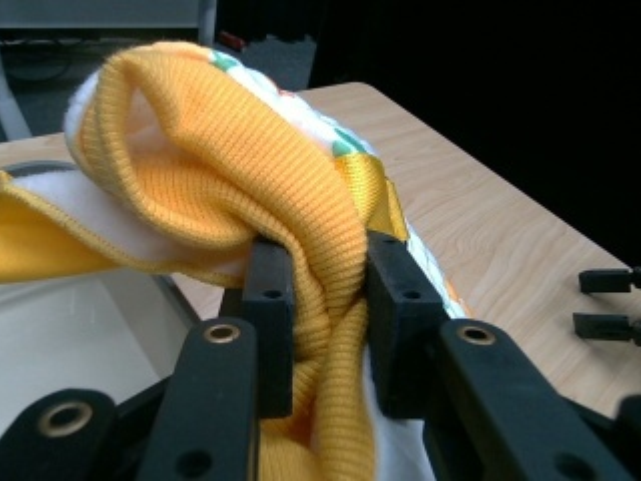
Work out how far the garment @ [197, 171] is from the camera's viewpoint.
In this image, the depth of the garment @ [197, 171] is roughly 9.5 centimeters.
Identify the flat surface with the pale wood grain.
A table top
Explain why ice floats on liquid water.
Ice is less dense than liquid water because its molecules spread out into an open crystal structure when it freezes.
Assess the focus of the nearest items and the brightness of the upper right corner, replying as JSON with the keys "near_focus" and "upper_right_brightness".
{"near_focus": "fairly sharp", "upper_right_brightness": "very dark"}
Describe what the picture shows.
Black gripper jaws hold a bunched-up yellow ribbed fabric item with a white patterned side above a light wooden table, with a white container at the left and the tips of another black gripper at the right.
distance camera the surface at [159, 359]
In this image, the depth of the surface at [159, 359] is roughly 25.7 centimeters.
